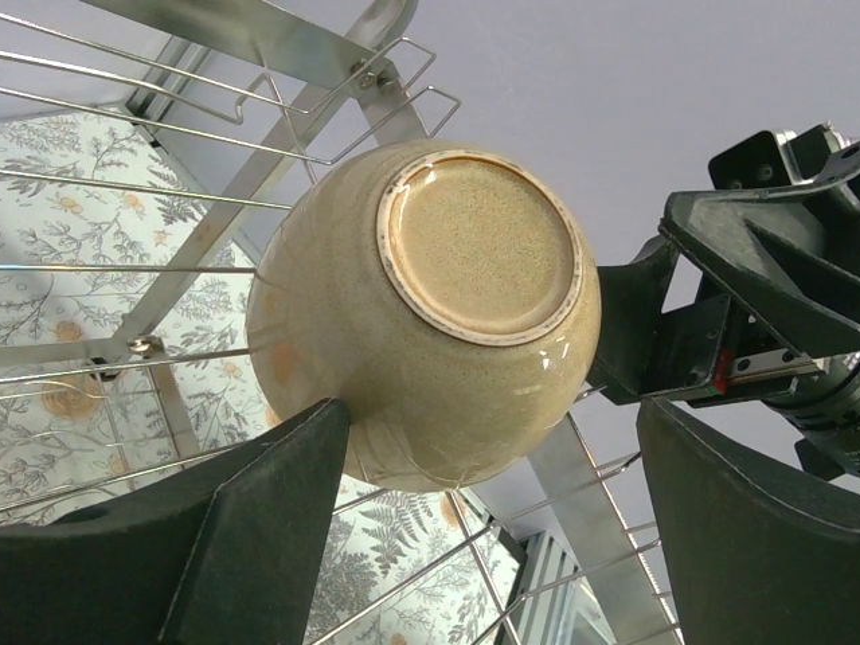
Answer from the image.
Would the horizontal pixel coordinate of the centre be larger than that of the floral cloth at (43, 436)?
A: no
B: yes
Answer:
B
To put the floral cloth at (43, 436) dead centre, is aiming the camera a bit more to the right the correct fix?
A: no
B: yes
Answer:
A
